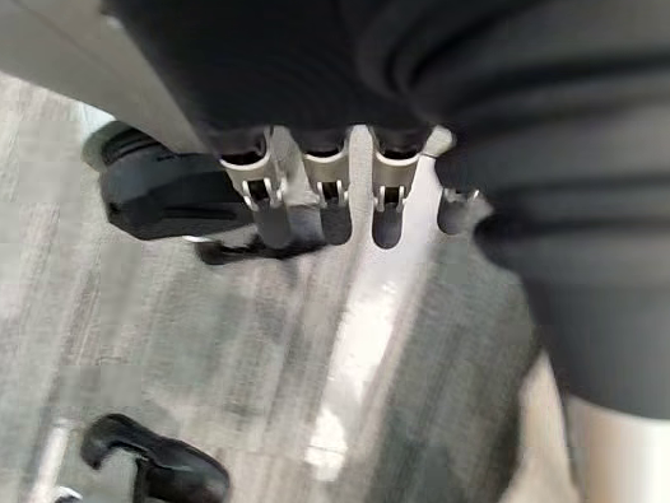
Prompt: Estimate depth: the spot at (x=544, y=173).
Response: 5.4 cm

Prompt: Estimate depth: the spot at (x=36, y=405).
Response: 60.7 cm

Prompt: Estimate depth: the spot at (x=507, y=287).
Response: 59.4 cm

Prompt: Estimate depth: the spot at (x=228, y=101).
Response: 8.2 cm

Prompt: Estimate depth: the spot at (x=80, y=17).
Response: 14.6 cm

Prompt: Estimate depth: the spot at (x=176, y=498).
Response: 57.0 cm

